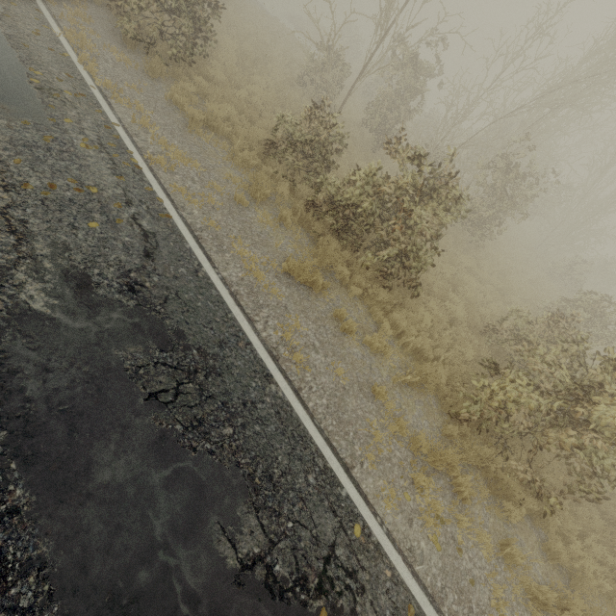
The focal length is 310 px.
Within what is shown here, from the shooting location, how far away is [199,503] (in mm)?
3500

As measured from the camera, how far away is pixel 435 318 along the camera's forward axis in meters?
8.52

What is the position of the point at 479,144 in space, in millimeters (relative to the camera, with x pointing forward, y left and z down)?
(13477, -7517, -7138)

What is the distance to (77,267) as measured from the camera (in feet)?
14.5

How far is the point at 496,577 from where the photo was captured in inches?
202

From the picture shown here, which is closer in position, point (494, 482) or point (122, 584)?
point (122, 584)

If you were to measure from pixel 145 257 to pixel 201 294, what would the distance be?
1080 millimetres

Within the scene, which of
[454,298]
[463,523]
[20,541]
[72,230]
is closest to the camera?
[20,541]

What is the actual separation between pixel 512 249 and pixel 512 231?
3.14m

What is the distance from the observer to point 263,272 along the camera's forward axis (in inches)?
255

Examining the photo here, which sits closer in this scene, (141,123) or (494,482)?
(494,482)

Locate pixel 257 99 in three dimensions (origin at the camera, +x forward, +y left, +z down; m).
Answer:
(11.70, 1.92, -7.91)

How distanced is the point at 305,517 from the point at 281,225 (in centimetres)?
646

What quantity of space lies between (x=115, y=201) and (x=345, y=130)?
13816 mm

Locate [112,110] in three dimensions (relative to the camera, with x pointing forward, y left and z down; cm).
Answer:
(723, 460, -465)

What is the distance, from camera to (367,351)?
6.88 metres

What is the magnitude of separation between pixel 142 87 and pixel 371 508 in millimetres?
11704

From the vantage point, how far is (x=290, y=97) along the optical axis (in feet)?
44.8

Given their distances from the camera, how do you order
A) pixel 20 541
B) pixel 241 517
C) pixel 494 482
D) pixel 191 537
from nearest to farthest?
pixel 20 541, pixel 191 537, pixel 241 517, pixel 494 482

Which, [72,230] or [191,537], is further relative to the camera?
[72,230]

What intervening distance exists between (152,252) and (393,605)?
6.21 m

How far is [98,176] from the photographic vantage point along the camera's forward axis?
224 inches

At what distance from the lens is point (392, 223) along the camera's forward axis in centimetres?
785
